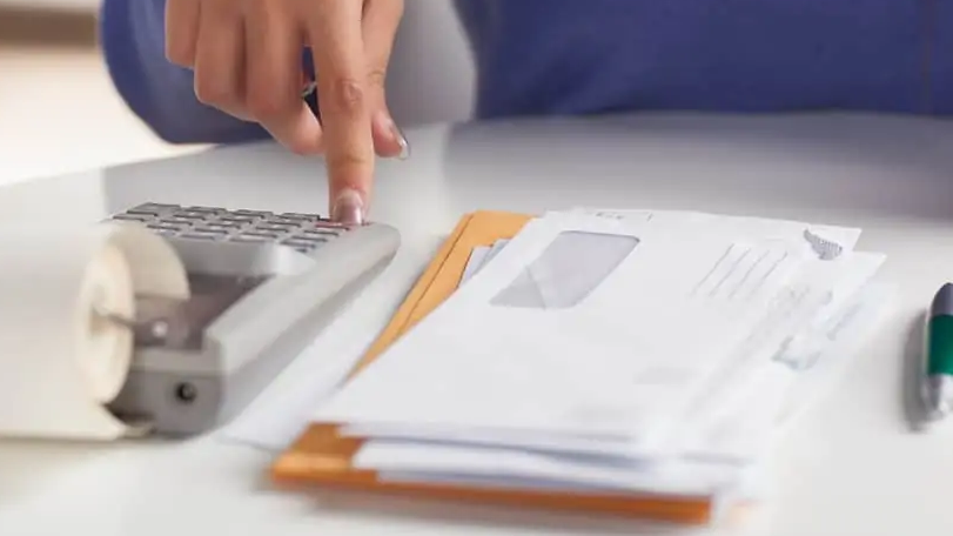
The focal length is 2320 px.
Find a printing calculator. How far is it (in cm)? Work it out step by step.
Location: (239, 307)
Edge pixels: (114, 413), (368, 222)
Size in pixels = sqrt((368 - 114)^2 + (413 - 222)^2) = 318 px
Physical size: about 10.4 cm
Depth = focal length * physical size / size in pixels = 2320 * 10.4 / 318 = 75.9 cm
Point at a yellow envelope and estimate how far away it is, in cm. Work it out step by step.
Location: (339, 451)
Edge pixels: (360, 363), (705, 522)
Size in pixels = sqrt((705 - 360)^2 + (522 - 363)^2) = 380 px
Physical size: about 11.3 cm
Depth = focal length * physical size / size in pixels = 2320 * 11.3 / 380 = 69.0 cm
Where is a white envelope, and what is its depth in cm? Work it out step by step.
Location: (576, 336)
Edge pixels: (315, 417), (812, 255)
Size in pixels = sqrt((812 - 315)^2 + (417 - 255)^2) = 523 px
Physical size: about 17.2 cm
Depth = focal length * physical size / size in pixels = 2320 * 17.2 / 523 = 76.3 cm
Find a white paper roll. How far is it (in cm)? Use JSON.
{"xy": [18, 327], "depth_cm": 68.2}
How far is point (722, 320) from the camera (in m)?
0.78
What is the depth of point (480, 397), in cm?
70.6
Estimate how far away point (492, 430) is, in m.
0.68
